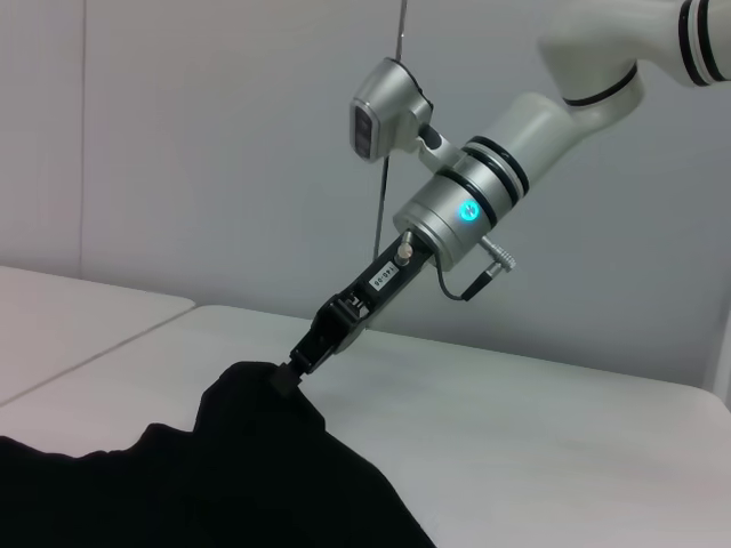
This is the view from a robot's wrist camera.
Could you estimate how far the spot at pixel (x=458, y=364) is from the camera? 72.4 cm.
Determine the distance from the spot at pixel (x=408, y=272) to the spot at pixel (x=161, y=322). Just about 37.0 cm.
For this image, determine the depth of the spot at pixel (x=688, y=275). Its depth is about 76.3 cm.
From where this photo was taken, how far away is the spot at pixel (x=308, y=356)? The spot at pixel (x=308, y=356) sits about 50.7 cm away.
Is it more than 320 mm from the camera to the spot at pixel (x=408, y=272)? Yes
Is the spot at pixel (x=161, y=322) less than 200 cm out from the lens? Yes
